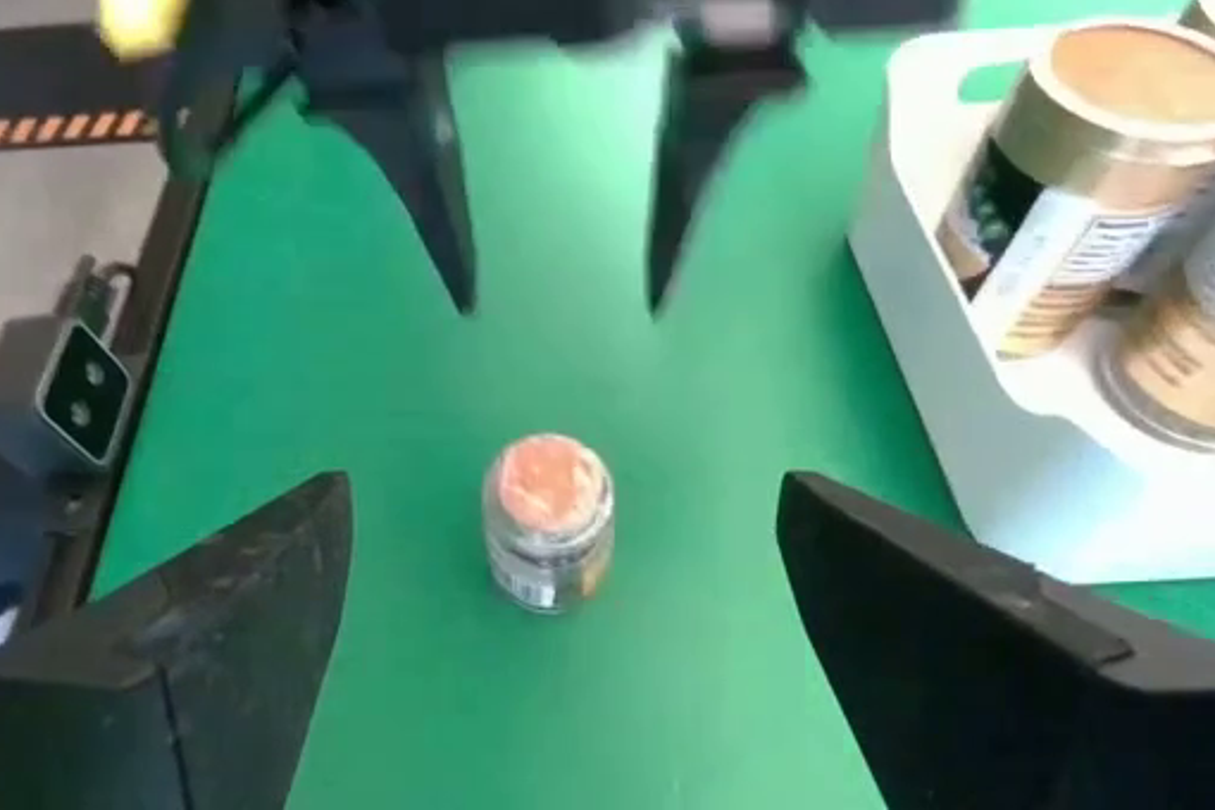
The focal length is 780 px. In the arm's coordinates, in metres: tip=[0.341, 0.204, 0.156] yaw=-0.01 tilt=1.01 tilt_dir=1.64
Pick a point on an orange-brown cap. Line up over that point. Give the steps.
Orange-brown cap: pixel (549, 520)
Where the gripper would land: (593, 746)
Gap right in the image: about -0.008 m
Gap up in the image: about 0.048 m
Image right, in the arm's axes = (cos(yaw), sin(yaw)) = (cos(-0.01), sin(-0.01)) = (1.000, -0.010)
Image up, in the arm's axes = (-sin(yaw), cos(yaw)) = (0.010, 1.000)
Move = gap right * image right + gap up * image up = -0.008 * (1.000, -0.010) + 0.048 * (0.010, 1.000) = (-0.008, 0.048) m
New position = tip + move = (0.341, 0.204) + (-0.008, 0.048) = (0.333, 0.252) m
Length of the move = sqrt((-0.008)^2 + 0.048^2) = 0.049 m
Lined up before the move (within 0.02 m)? 0.049 >= 0.02, so no
